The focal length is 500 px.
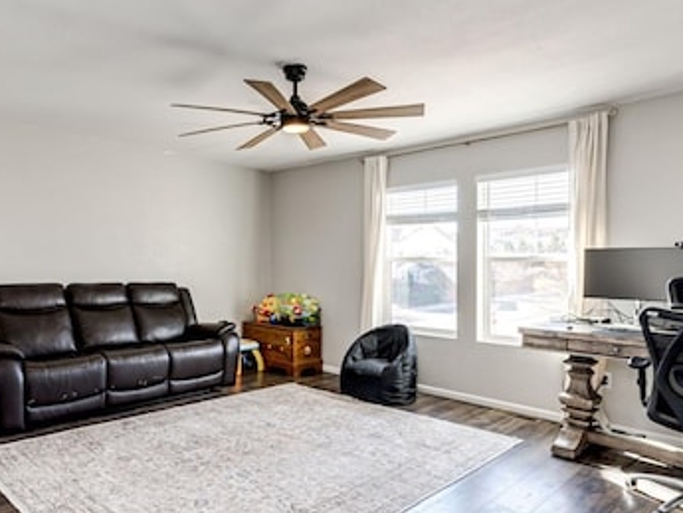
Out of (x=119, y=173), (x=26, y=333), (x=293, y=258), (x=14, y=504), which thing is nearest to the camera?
(x=14, y=504)

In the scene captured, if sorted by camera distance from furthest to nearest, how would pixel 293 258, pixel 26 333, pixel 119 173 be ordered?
pixel 293 258, pixel 119 173, pixel 26 333

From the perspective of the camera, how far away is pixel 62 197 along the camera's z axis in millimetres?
4790

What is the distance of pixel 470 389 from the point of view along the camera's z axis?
5.03 meters

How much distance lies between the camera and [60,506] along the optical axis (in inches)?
98.0

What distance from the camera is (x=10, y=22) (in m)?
2.57

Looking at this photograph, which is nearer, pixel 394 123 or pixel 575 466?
pixel 575 466

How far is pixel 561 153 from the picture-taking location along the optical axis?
4.57 m

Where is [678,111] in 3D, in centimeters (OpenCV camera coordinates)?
(246, -106, 402)

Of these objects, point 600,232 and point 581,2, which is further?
point 600,232

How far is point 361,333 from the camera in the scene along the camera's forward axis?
577 centimetres

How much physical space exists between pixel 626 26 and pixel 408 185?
2.79 metres

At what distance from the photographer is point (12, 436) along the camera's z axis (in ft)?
11.4

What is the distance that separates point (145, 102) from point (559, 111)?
11.3 ft

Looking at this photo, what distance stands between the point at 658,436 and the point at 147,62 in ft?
15.0

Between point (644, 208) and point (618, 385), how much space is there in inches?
54.9

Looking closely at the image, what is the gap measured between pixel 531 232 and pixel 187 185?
3.85 m

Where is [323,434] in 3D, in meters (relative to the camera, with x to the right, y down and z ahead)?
(-0.16, 1.39, 3.81)

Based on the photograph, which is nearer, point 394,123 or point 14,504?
point 14,504

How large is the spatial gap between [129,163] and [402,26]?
3.69m

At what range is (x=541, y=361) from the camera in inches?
181

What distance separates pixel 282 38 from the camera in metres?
2.87

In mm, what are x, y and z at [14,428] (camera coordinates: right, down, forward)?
(-2477, 1306, 3471)
